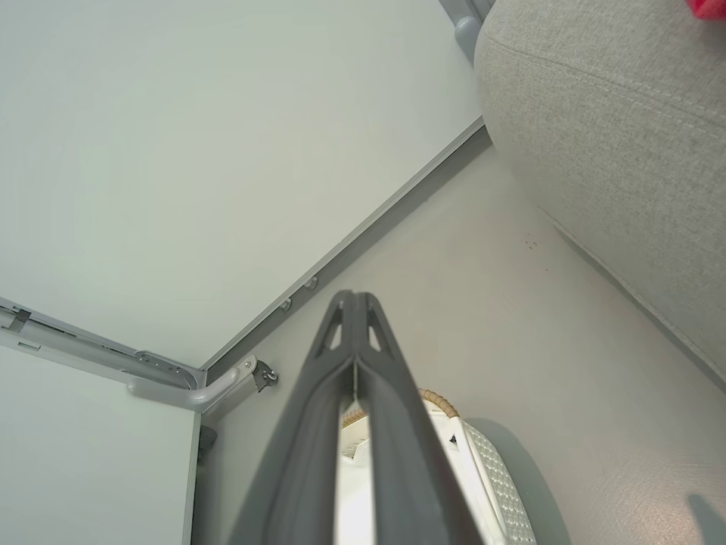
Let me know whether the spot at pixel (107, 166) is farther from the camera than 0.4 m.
yes
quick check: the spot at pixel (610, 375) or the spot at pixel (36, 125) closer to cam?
Looking at the spot at pixel (610, 375) and the spot at pixel (36, 125), what sits nearer the lens is the spot at pixel (610, 375).
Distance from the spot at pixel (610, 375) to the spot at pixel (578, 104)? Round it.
A string stretched from the spot at pixel (578, 104) to the spot at pixel (610, 375) would measure 0.33 m.
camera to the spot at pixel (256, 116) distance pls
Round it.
Along the camera's viewing axis, the spot at pixel (256, 116) is 0.60 m out.
